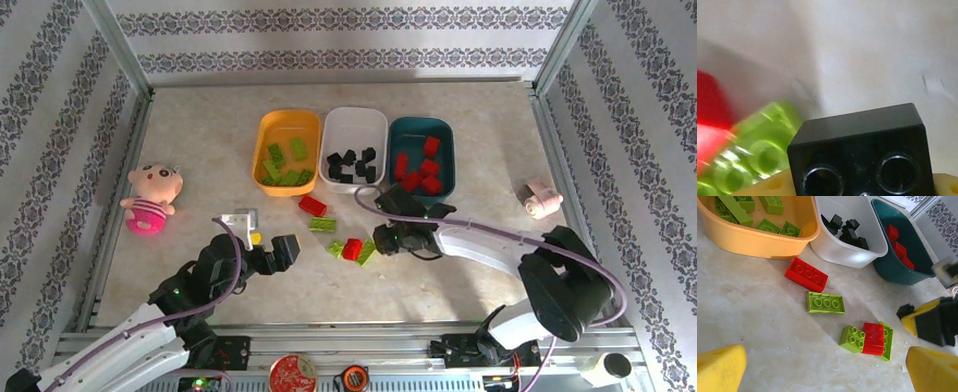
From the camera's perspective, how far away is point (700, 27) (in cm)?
14.0

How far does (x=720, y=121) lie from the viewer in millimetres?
123

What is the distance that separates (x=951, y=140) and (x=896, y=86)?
29 millimetres

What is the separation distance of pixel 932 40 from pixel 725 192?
96 mm

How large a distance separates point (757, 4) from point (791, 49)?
0.075 feet

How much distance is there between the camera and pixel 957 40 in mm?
117

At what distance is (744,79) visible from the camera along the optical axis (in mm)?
139

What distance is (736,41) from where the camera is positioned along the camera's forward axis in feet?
0.45

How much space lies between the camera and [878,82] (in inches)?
4.97

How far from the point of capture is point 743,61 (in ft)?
0.45

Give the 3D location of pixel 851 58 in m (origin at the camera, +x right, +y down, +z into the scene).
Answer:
(0.009, -0.015, 0.128)

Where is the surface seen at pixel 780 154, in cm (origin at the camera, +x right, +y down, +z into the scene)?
(-1.7, 2.0, 12.6)

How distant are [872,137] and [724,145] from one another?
7.1cm

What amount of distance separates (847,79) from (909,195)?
6.1 cm

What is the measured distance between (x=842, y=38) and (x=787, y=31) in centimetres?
2.3

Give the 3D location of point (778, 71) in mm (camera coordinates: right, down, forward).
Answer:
(-19, -11, 135)

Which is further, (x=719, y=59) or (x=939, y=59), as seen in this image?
(x=719, y=59)

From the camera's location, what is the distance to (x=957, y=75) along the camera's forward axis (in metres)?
0.12

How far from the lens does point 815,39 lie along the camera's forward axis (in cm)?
13.0
